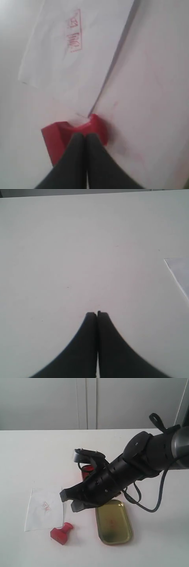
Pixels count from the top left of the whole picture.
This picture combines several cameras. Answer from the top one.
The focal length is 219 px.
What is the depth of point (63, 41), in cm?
22.4
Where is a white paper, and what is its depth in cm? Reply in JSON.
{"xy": [72, 53], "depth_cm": 21.6}
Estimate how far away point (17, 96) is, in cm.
24.7
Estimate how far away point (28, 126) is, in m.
0.24
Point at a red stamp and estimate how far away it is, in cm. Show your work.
Position in the image: (57, 137)
Opposite edges: (46, 147), (106, 124)
Size in the image = √((106 - 46)² + (147 - 124)²) = 64 px
Physical size ≈ 5.5 cm
Distance from the camera = focal length · physical size / size in the image = 219 · 5.5 / 64 = 18.8 cm
